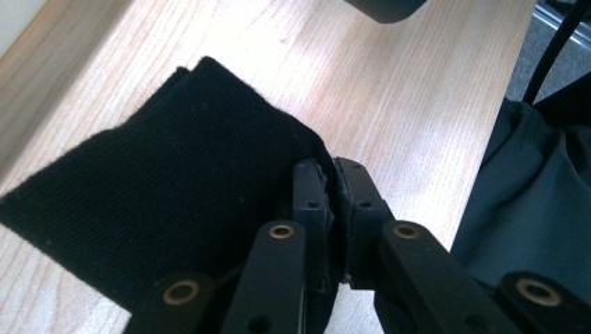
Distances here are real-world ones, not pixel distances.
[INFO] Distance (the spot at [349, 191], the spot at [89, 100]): 0.106 metres
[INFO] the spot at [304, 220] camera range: 0.076 metres
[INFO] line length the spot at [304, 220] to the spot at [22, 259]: 0.105 metres
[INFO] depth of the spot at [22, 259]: 0.106 metres
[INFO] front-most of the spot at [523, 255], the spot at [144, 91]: The spot at [144, 91]
